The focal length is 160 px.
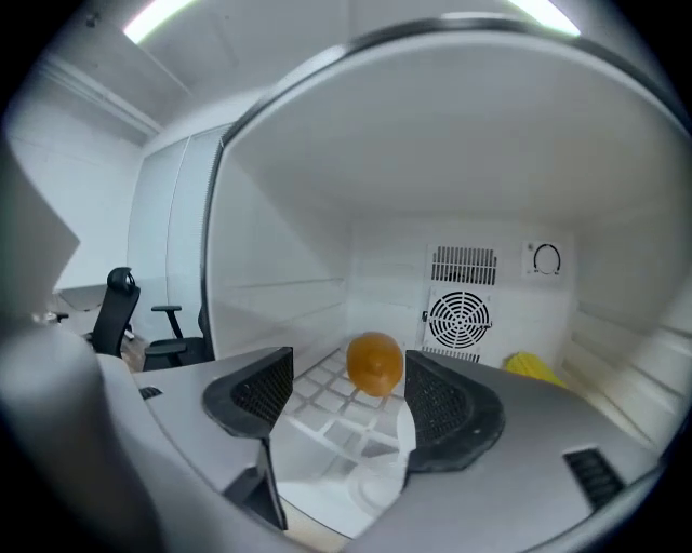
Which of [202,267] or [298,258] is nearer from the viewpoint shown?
[202,267]

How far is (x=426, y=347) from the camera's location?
208mm

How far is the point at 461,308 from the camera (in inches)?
7.26

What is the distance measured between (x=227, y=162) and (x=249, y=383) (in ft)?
0.465

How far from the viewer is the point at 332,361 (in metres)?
0.226

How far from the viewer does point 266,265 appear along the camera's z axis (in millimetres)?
137

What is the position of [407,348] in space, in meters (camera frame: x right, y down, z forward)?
(0.089, 0.112, 0.223)

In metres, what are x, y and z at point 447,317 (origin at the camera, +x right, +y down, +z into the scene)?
(0.131, 0.058, 0.193)

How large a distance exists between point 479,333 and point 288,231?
0.859 ft

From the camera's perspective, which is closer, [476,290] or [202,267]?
[202,267]

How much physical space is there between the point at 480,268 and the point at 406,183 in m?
0.148

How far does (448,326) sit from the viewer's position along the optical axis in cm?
19.2

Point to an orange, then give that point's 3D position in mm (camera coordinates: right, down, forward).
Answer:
(374,363), at (28, 94, 157)

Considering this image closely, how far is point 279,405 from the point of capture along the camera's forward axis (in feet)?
0.218

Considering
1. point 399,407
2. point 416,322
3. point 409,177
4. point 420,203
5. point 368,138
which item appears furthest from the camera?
point 416,322

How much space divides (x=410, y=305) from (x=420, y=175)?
16.8cm

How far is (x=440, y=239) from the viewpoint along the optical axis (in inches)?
7.90

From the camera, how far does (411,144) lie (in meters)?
0.079
